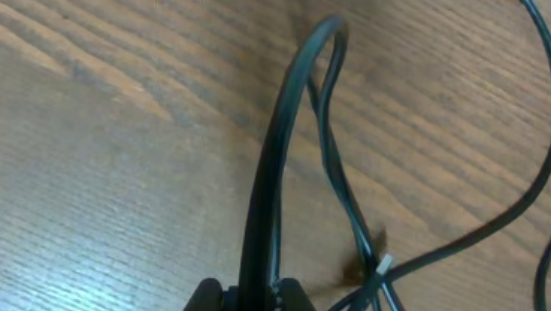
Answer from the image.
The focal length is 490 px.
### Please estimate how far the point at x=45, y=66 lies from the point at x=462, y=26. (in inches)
Around 9.6 inches.

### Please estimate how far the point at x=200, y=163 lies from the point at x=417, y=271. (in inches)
Around 5.5 inches.

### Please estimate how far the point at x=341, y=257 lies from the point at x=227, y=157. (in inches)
Around 3.4 inches.

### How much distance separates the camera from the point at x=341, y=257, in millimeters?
Around 277 millimeters.

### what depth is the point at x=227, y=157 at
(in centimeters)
Around 26.8 centimeters.

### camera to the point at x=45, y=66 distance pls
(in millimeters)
Around 251 millimeters.

